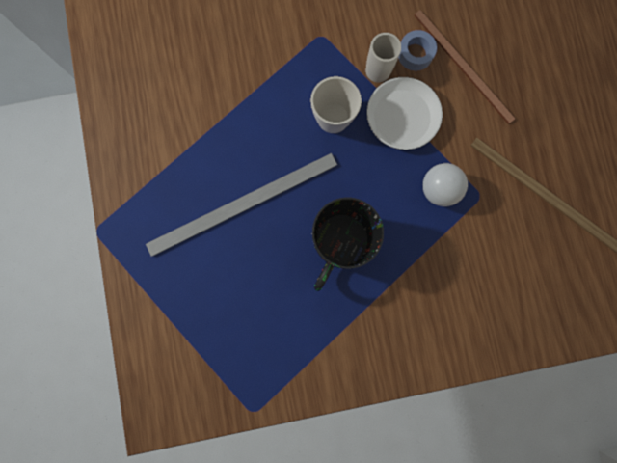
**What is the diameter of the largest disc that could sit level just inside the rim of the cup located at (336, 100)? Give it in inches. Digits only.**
2.4

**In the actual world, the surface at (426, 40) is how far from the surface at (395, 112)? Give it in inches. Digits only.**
4.4

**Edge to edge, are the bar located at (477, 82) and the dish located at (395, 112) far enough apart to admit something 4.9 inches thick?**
no

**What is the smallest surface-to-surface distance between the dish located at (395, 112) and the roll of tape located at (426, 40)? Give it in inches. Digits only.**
0.9

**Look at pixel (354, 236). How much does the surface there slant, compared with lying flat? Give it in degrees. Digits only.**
0

